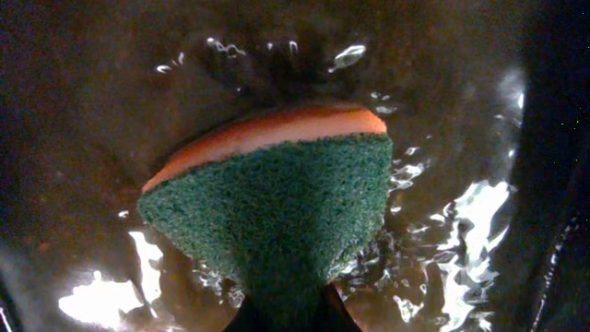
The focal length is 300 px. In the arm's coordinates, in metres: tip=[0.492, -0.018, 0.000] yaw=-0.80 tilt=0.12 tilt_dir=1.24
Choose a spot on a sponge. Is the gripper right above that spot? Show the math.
Sponge: at (277, 212)
Spot straight below the gripper: (293, 258)
Error right in the picture ≈ -0.003 m
Error up in the picture ≈ 0.028 m
Picture right, in the arm's axes = (cos(yaw), sin(yaw)) = (cos(-0.80), sin(-0.80)) = (0.697, -0.717)
Picture up, in the arm's axes = (-sin(yaw), cos(yaw)) = (0.717, 0.697)
Move = error right * picture right + error up * picture up = -0.003 * (0.697, -0.717) + 0.028 * (0.717, 0.697) = (0.018, 0.022) m
Target = tip + move = (0.492, -0.018) + (0.018, 0.022) = (0.510, 0.004) m
Distance to move = sqrt(0.018^2 + 0.022^2) = 0.028 m
Lined up (within 0.02 m)? 0.028 >= 0.02, so no
